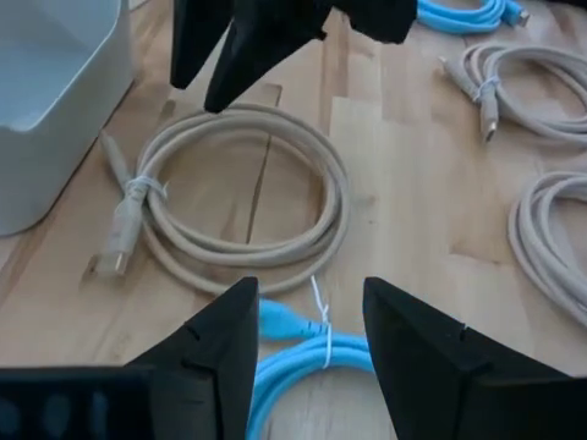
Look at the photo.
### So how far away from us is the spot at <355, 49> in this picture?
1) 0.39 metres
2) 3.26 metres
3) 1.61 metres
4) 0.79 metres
1

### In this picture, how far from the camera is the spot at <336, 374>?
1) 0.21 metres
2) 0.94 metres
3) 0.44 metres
1

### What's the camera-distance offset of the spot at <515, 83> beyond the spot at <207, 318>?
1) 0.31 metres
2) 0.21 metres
1

